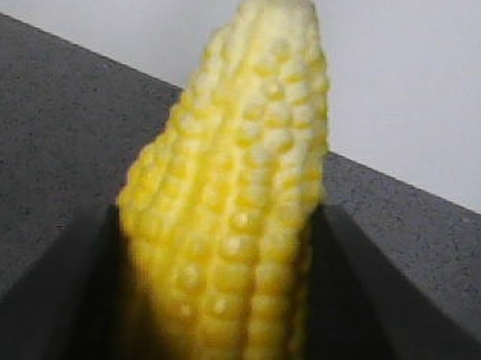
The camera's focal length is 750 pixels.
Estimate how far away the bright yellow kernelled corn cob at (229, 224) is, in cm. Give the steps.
Actual size ~ 2.7 cm
Edge pixels: (120, 221), (306, 227)
Size in pixels = sqrt((306 - 120)**2 + (227 - 221)**2) = 186 px
Distance = focal length * actual size / size in pixels = 750 * 2.7 / 186 = 10.9 cm
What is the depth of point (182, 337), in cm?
7.9
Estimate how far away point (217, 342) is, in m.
0.094
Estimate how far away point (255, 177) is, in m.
0.103
